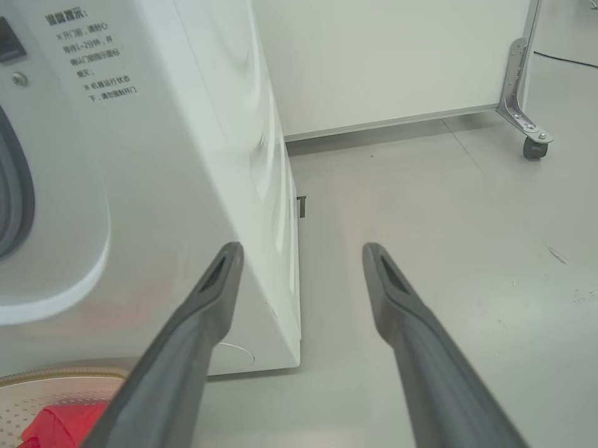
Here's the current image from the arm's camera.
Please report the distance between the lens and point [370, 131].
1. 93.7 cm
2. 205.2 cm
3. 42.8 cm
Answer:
1
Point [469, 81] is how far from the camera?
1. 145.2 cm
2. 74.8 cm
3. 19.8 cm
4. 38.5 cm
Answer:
2
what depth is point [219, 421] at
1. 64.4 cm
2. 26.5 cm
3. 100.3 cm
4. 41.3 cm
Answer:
4
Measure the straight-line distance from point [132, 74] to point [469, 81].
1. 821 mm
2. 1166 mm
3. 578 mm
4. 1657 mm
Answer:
1
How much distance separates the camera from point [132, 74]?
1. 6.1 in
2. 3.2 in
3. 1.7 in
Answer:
1
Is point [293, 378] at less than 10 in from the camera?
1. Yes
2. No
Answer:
2
